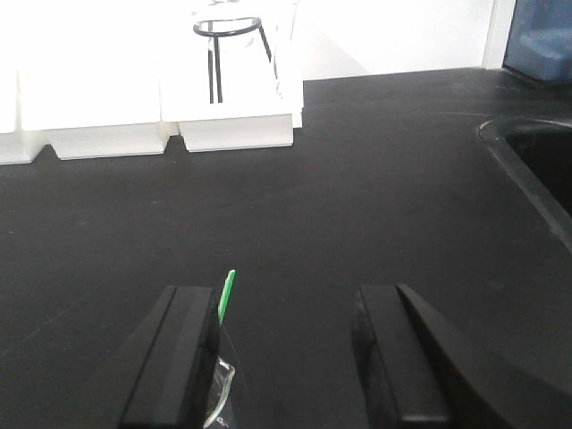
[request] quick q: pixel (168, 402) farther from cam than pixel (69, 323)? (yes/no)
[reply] no
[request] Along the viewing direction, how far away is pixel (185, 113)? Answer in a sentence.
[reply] The camera sees pixel (185, 113) at a depth of 47.9cm.
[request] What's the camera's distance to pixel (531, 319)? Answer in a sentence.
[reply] From where the picture was taken, pixel (531, 319) is about 31.0cm away.
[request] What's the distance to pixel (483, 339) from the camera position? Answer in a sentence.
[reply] Pixel (483, 339) appears at a camera distance of 29.7cm.
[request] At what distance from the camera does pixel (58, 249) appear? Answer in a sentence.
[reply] The distance from the camera to pixel (58, 249) is 39.5cm.
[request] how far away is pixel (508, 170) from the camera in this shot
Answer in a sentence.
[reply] The distance from the camera to pixel (508, 170) comes out to 46.4cm.
